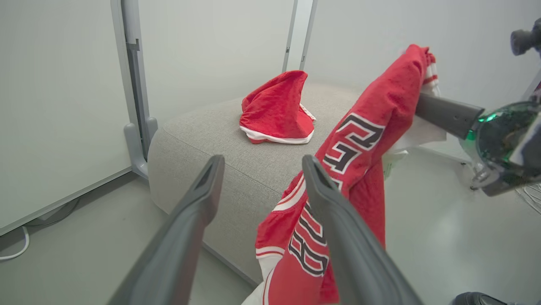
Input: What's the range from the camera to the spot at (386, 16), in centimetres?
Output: Roughly 108.8 centimetres
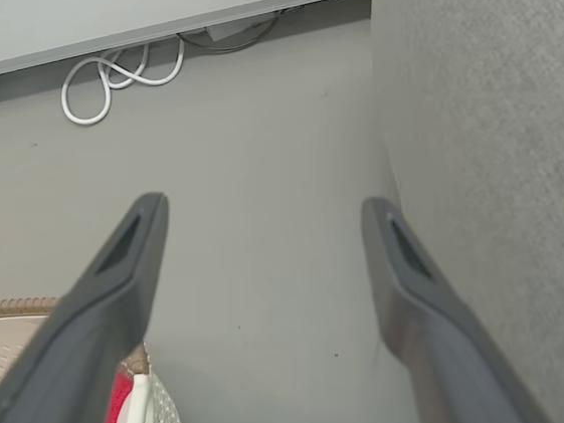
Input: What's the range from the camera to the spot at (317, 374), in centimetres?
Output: Roughly 44.8 centimetres
